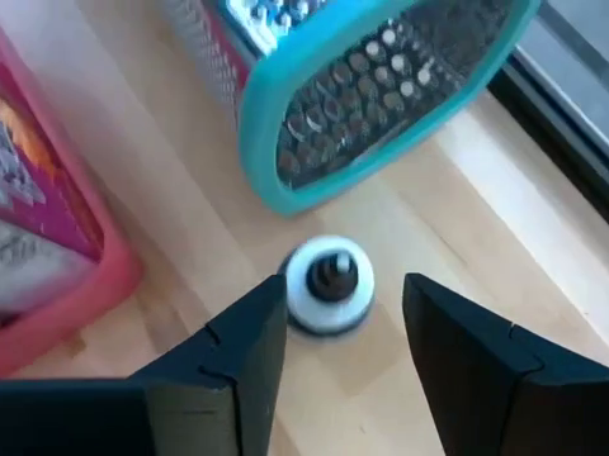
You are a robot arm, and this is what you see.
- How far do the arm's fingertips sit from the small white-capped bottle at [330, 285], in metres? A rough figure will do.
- Around 0.01 metres to the small white-capped bottle at [330, 285].
